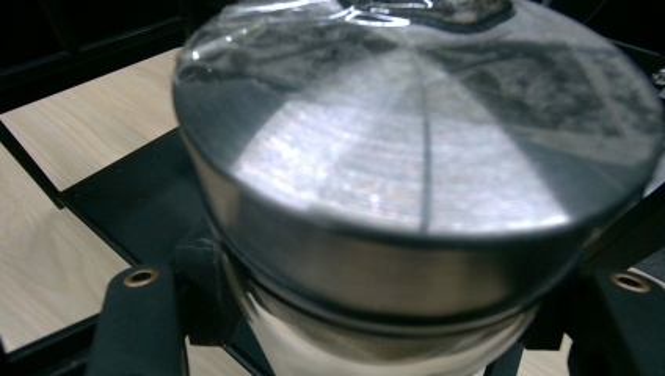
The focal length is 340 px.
Q: Depth to pixel (212, 256), please. Give it in mm.
A: 73
Q: Depth to pixel (102, 119), please. Give it in mm.
A: 454
Q: Depth to pixel (157, 149), please. Give it in mm.
A: 408
Q: Depth to pixel (146, 126), please. Give it in mm.
A: 451
Q: Depth to pixel (129, 104), please. Give it in mm.
A: 481
Q: Depth to pixel (119, 248), please. Give it in mm.
A: 313
